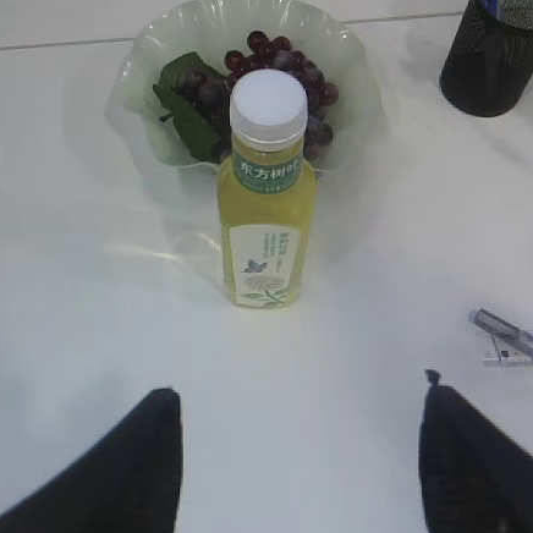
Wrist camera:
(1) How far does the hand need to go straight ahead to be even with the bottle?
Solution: The along-axis distance from the fingertips to the bottle works out to 23.5 centimeters.
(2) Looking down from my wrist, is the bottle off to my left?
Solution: yes
